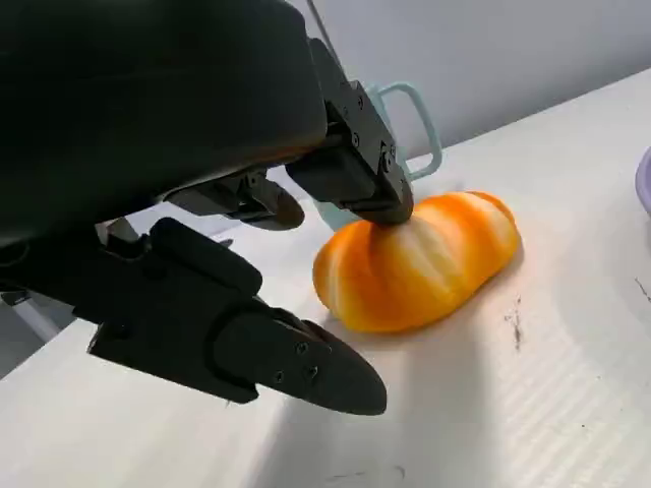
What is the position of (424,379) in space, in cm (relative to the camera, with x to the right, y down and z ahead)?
(3.6, 5.2, 15.4)

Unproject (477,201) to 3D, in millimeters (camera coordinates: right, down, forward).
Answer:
(68, -20, 185)

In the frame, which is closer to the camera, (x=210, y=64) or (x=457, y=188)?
(x=210, y=64)

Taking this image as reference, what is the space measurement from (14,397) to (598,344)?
1.538ft

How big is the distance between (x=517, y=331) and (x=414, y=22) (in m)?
0.369

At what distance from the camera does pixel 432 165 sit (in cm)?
29.1

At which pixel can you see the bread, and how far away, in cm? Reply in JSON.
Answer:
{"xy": [422, 266], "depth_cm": 16.9}

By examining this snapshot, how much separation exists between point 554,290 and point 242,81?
151 mm

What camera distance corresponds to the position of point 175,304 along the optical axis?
0.087 m

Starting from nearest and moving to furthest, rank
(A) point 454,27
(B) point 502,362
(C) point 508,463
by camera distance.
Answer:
(C) point 508,463
(B) point 502,362
(A) point 454,27

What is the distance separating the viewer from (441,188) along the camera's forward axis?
33.3 cm

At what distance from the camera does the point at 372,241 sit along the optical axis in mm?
177

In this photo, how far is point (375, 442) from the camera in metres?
0.139

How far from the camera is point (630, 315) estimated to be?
135mm

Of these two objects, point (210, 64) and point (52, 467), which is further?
point (52, 467)

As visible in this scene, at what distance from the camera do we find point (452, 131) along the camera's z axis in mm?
456

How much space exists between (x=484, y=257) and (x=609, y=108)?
237 mm

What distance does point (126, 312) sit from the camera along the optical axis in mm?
82
